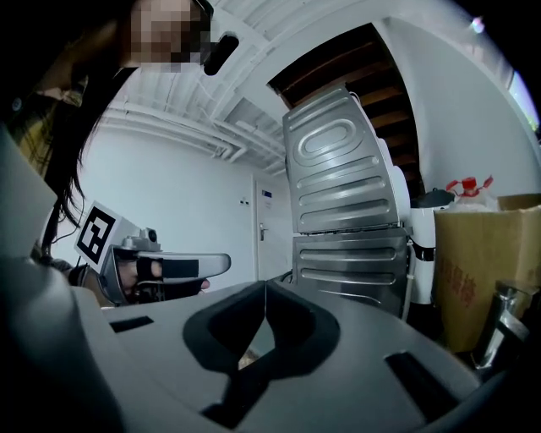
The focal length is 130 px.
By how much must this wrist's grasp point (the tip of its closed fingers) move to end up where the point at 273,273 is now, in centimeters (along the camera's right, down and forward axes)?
(9.0, 105.3, 232.0)

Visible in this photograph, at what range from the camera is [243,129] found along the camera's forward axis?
1.556 m

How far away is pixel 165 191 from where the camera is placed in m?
1.366

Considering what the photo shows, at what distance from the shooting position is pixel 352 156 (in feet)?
1.508

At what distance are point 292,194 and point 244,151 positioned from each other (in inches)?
61.81

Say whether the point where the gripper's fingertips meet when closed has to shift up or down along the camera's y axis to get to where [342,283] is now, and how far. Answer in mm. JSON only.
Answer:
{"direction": "down", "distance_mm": 220}

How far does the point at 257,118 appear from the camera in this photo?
160.2cm

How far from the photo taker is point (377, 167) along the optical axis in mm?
388

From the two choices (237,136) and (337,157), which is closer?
(337,157)

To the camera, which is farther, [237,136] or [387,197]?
[237,136]

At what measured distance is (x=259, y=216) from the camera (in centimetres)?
238.9

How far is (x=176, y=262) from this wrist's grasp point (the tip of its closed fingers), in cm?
8.8

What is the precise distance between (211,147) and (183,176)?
67.4 centimetres

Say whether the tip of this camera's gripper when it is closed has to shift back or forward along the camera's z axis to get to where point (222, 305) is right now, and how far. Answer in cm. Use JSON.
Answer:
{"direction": "back", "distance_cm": 4.2}

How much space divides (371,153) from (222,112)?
65.36 inches

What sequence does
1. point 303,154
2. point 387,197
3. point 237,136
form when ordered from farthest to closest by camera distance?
1. point 237,136
2. point 303,154
3. point 387,197

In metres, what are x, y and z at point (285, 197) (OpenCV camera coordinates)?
(0.380, -0.497, 2.986)

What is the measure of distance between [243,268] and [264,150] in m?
2.166

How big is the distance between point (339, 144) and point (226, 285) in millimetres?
2093

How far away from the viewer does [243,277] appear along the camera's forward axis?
1.972 meters

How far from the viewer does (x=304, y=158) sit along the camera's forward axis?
0.629 metres

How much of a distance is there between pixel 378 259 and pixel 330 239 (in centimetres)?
20.7

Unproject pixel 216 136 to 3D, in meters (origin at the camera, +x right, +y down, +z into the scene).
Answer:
(-0.736, -1.149, 1.534)

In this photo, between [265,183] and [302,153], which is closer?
[302,153]

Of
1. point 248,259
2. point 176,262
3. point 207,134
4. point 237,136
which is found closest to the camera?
point 176,262

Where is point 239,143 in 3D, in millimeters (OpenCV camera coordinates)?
(-443, -1123, 1719)

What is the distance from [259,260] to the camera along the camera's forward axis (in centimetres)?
225.0
